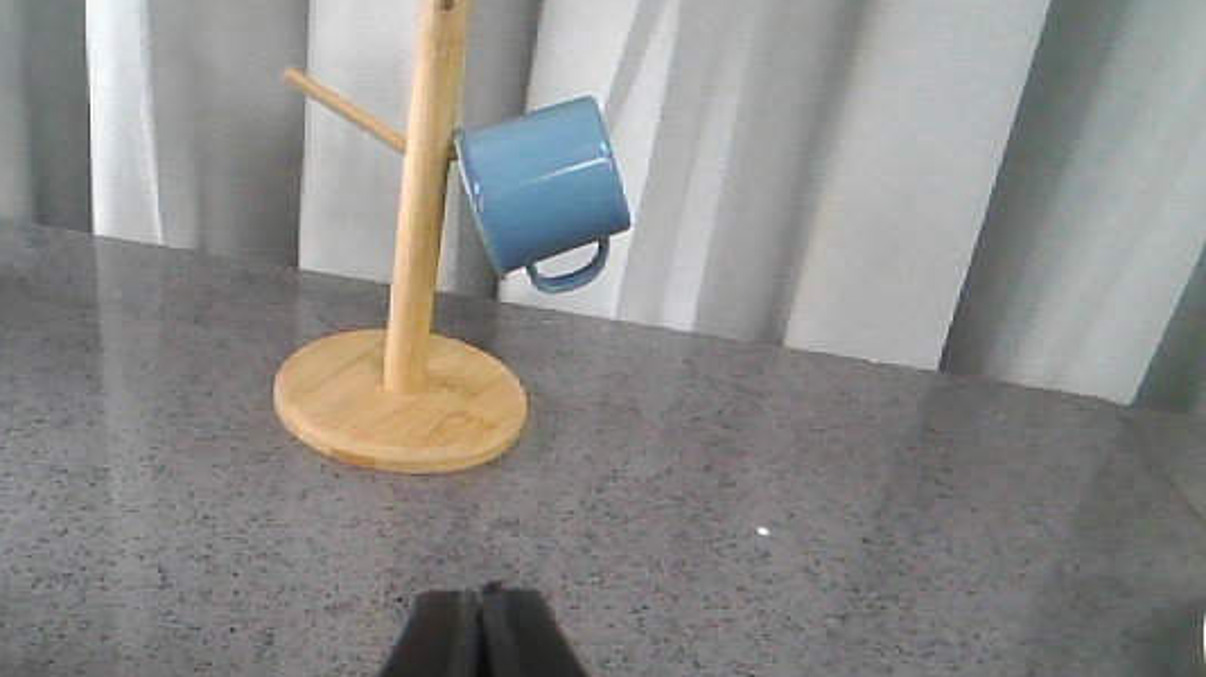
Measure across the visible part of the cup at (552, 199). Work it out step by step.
Real size: about 6.8 cm
Endpoints: (476, 221), (620, 181)
Apparent size = sqrt((620 - 476)^2 + (221 - 181)^2) = 149 px
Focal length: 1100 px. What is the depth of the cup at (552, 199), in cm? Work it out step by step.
Depth = focal length * real size / apparent size = 1100 * 6.8 / 149 = 50.2 cm
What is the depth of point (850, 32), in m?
0.61
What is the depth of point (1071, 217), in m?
0.64
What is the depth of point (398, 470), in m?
0.52
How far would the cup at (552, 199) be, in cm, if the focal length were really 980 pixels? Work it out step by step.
Depth = focal length * real size / apparent size = 980 * 6.8 / 149 = 44.7 cm
